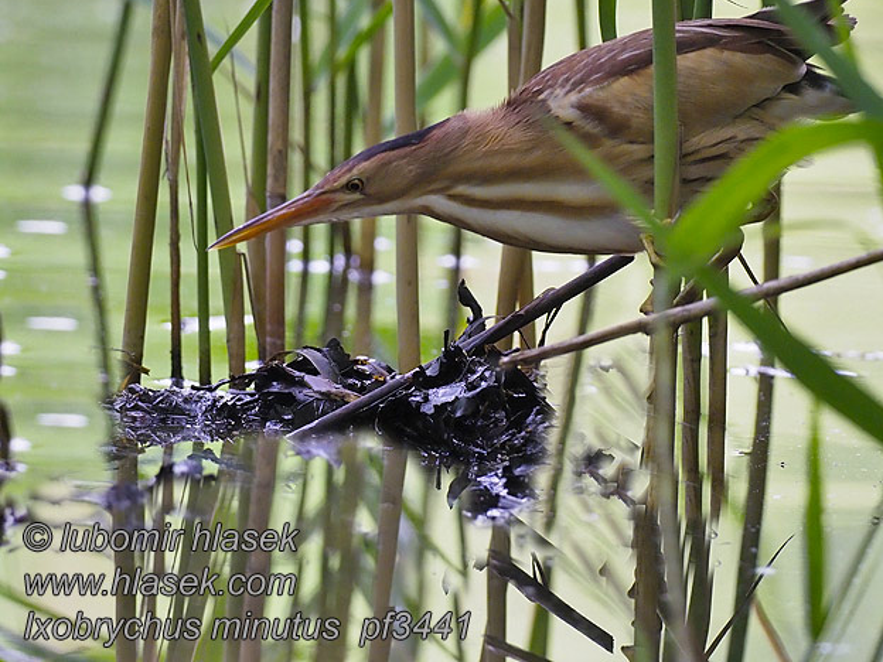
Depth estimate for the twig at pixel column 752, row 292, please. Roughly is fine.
Around 97 centimeters.
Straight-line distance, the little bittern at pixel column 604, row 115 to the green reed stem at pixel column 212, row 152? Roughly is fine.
Around 21 centimeters.
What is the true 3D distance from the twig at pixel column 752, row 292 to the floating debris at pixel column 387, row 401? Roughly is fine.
Around 29 centimeters.
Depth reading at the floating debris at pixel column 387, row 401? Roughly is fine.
Around 119 centimeters.
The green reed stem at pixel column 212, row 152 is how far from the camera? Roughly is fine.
Around 121 centimeters.
